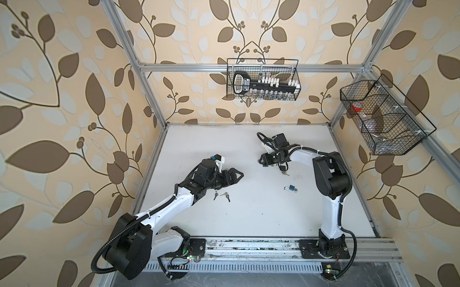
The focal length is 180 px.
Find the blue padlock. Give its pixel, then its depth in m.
(290, 188), 0.927 m
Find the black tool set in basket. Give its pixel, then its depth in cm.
(242, 83), 85.9 cm
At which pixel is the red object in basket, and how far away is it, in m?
(356, 106), 0.898 m
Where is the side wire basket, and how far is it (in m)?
(390, 125), 0.743 m
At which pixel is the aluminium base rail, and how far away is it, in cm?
(223, 254), 74.3 cm
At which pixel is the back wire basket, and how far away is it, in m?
(261, 79), 0.835 m
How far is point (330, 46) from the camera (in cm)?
86.1
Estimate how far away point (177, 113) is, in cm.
120.5
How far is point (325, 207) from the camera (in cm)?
61.7
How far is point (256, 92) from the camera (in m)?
0.895
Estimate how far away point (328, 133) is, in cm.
118.9
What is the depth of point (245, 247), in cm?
76.3
